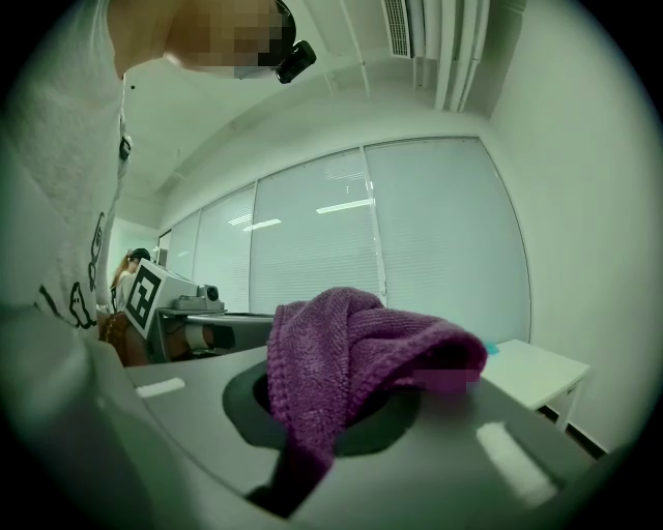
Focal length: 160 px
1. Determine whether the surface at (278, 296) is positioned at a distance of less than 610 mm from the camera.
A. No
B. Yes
A
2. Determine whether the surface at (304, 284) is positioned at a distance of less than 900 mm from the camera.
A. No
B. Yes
A
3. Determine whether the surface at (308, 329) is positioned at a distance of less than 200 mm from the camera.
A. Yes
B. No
A
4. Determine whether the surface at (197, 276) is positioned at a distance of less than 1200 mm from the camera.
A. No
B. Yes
A
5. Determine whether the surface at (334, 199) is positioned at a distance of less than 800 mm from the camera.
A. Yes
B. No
B
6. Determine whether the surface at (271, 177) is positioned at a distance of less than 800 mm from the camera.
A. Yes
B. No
B
